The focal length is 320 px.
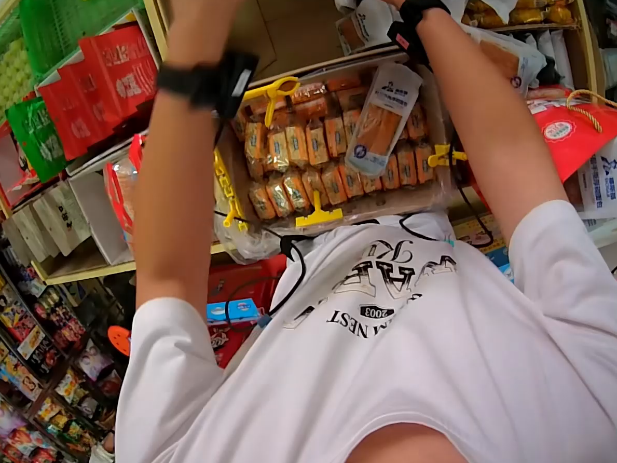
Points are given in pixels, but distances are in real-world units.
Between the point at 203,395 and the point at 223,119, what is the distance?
25.8cm

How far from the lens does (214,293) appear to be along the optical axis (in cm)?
150.0

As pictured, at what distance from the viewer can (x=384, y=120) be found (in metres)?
0.530

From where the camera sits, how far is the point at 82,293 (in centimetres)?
176.6

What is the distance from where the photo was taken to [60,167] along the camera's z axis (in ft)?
1.889

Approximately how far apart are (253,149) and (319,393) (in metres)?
0.490

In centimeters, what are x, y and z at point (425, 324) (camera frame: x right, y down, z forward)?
(8.8, 7.1, 22.2)

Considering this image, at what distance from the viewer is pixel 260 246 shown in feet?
1.973

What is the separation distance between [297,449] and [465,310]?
15.8 cm

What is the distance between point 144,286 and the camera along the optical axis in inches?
10.65

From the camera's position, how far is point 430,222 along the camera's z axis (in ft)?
1.727

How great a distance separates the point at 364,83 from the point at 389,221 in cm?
27.6

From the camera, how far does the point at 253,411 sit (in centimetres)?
19.6

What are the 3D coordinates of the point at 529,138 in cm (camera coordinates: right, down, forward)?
(19.6, -7.8, 22.3)

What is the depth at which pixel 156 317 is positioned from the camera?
23.7 centimetres

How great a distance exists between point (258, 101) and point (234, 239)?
289mm

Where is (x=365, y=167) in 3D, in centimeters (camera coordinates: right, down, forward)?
(10.3, -11.4, 56.2)
